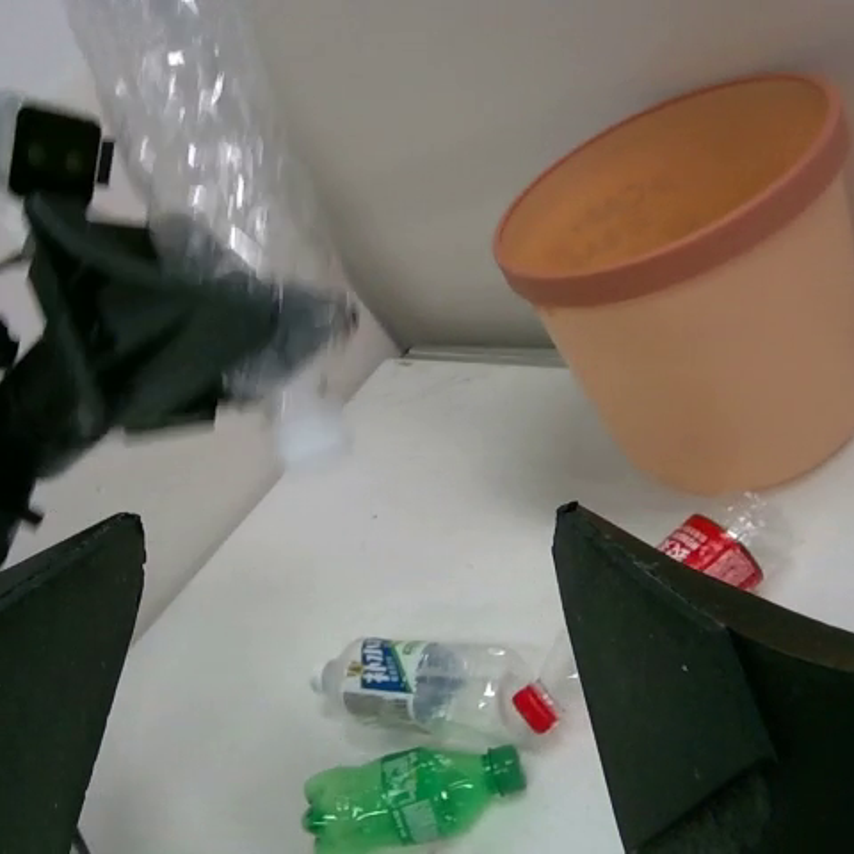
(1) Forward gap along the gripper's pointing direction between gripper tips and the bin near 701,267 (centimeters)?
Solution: 25.9 centimeters
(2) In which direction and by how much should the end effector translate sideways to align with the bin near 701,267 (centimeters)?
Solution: right 20.1 centimeters
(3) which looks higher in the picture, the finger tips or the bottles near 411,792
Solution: the finger tips
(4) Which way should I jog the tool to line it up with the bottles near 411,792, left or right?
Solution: right
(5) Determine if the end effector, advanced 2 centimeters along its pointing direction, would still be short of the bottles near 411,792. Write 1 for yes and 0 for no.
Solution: 1
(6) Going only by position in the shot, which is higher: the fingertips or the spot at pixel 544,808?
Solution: the fingertips
